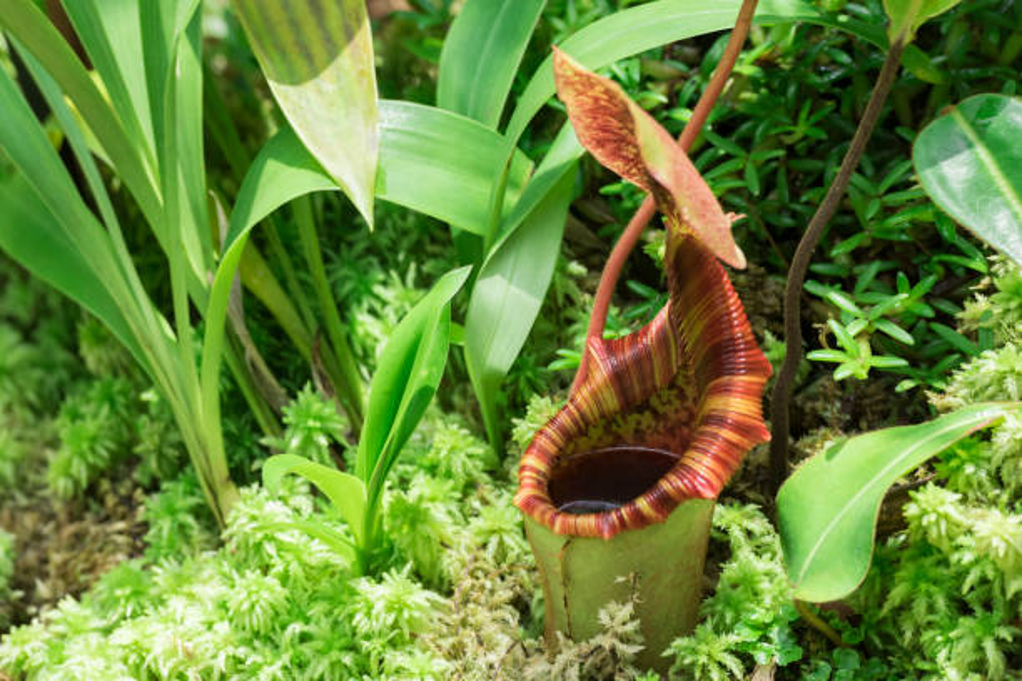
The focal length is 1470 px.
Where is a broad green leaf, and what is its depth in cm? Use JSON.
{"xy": [396, 184], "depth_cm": 52.7}
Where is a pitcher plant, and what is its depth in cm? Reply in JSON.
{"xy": [647, 404], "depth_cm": 48.4}
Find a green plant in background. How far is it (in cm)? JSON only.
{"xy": [383, 424], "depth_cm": 50.6}
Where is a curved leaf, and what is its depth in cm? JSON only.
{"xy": [518, 276], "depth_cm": 54.4}
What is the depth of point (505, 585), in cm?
52.4
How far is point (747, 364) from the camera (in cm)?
45.3
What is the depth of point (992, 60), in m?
0.55
